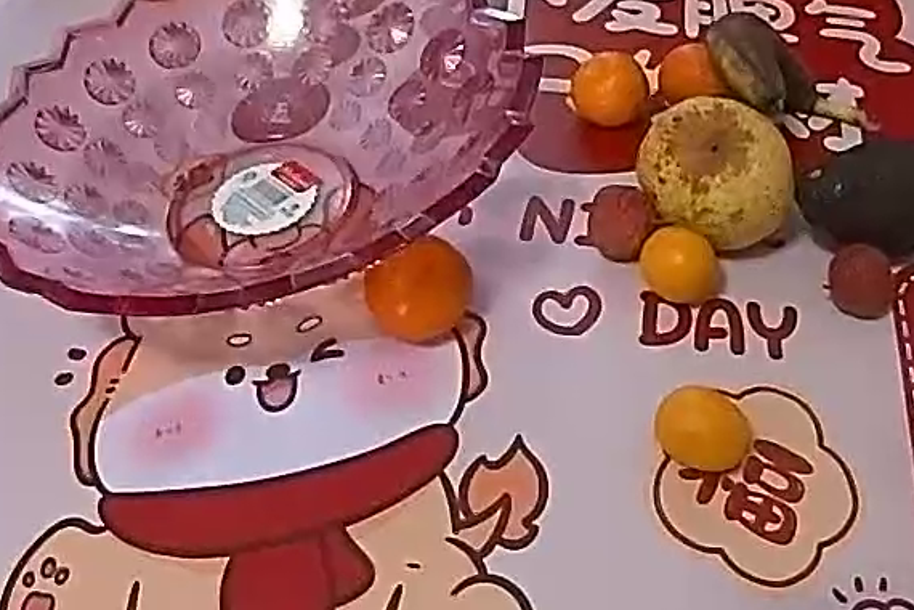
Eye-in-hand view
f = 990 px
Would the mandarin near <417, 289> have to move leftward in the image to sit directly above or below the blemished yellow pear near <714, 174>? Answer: No.
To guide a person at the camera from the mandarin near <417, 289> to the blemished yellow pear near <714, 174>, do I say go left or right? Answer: Right.
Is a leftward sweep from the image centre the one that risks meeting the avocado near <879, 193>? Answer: No.
